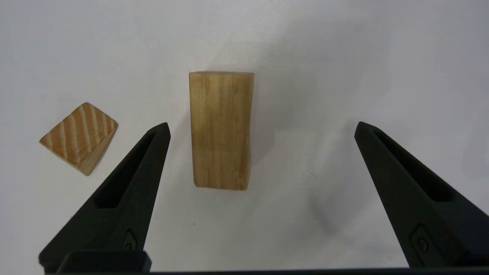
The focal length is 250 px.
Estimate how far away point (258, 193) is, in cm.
16.4
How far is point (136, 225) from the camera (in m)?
0.079
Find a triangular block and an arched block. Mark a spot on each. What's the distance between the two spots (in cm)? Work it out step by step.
Triangular block: pixel (79, 138), depth: about 14.5 cm
Arched block: pixel (221, 130), depth: about 12.2 cm
Offset across the image: about 8.7 cm
Depth offset = 14.5 - 12.2 = 2.3 cm
Total distance = sqrt(offset across the image^2 + depth offset^2) = sqrt(8.7^2 + 2.3^2) = 9.0 cm
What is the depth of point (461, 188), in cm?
15.3
